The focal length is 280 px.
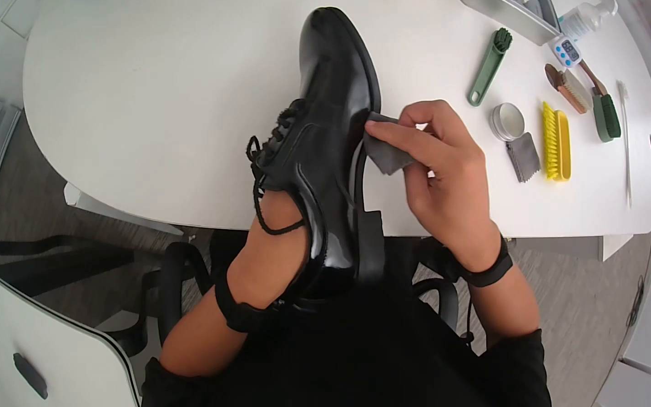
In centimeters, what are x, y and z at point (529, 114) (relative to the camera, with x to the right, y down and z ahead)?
(34.7, -15.6, 36.5)

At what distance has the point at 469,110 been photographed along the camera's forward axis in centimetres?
35.2

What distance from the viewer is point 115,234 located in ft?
3.087

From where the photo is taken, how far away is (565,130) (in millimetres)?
351

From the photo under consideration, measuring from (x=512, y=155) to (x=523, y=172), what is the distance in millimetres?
34

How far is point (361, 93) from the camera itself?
227mm

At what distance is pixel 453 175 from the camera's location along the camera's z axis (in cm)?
18.6

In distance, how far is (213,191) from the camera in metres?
0.300

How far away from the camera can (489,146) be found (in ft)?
1.169

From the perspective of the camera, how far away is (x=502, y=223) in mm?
355

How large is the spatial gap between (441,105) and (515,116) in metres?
0.244

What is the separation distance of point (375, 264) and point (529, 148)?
32.4 cm

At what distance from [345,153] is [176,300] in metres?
0.372

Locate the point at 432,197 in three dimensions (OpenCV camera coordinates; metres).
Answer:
(0.087, -0.005, 0.214)

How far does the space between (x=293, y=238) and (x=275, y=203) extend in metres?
0.036

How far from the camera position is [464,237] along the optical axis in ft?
0.702

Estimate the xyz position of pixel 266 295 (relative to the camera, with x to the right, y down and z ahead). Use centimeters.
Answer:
(-5.1, 7.8, 22.6)

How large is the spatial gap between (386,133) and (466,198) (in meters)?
0.082
